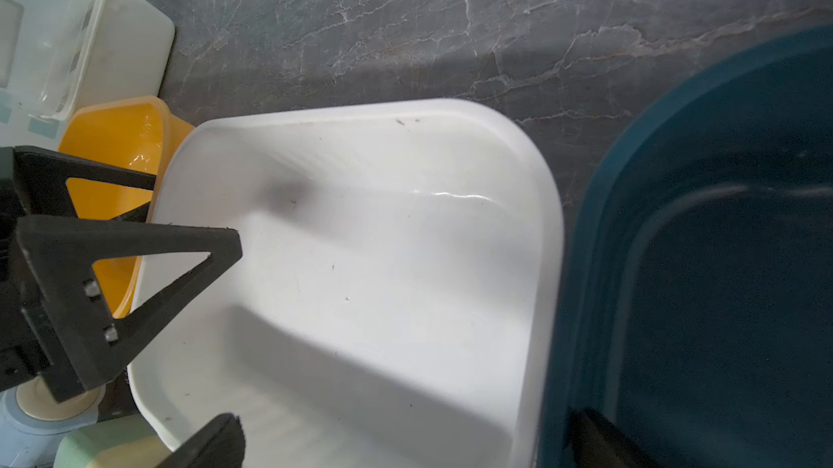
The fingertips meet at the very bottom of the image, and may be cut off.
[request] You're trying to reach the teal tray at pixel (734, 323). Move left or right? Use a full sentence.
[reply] To grasp the teal tray at pixel (734, 323), the jaws have to slide right.
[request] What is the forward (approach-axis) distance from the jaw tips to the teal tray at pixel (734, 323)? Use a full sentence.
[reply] Depth-wise, along the approach, the teal tray at pixel (734, 323) lies in front of the fingers by 1.3 in.
